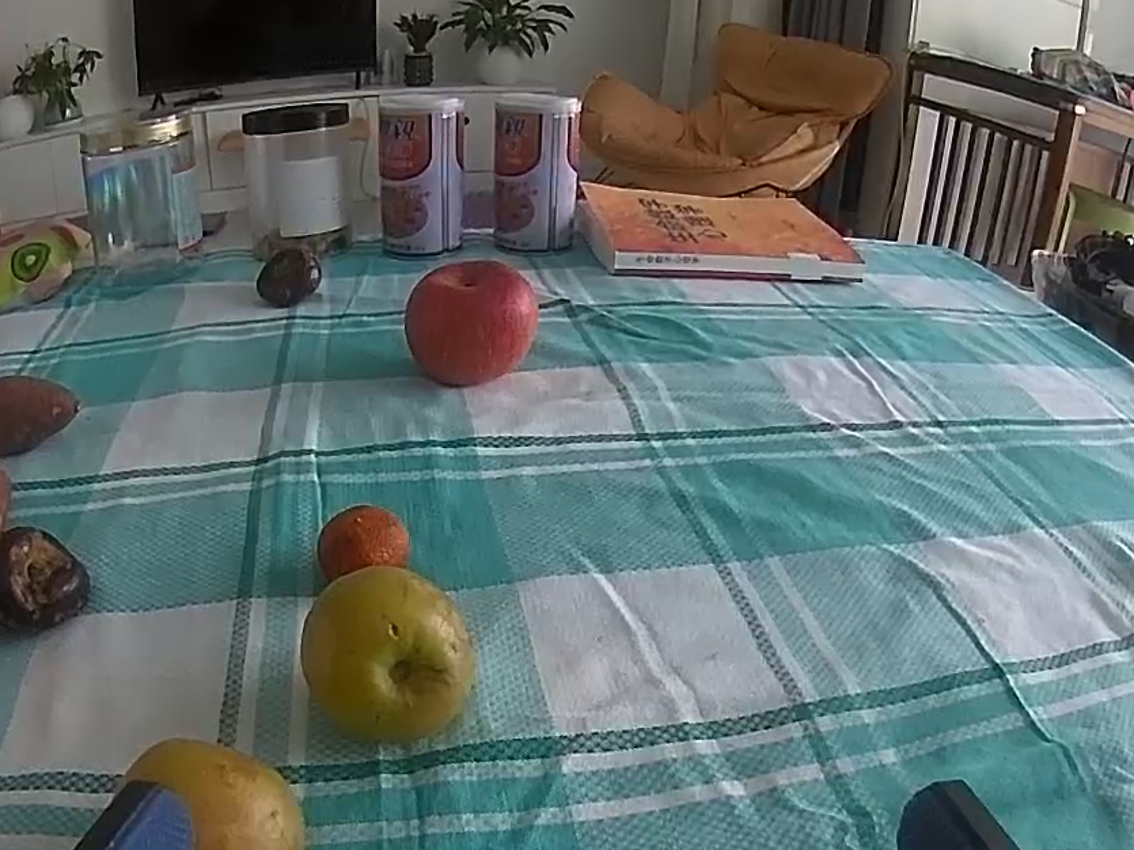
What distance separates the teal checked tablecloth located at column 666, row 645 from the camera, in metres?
0.275 m
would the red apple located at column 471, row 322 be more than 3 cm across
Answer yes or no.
yes
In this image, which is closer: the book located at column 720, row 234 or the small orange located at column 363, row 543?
the small orange
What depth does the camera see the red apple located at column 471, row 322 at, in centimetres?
39.7 cm
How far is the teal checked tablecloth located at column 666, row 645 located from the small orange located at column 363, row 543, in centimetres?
10.7 cm
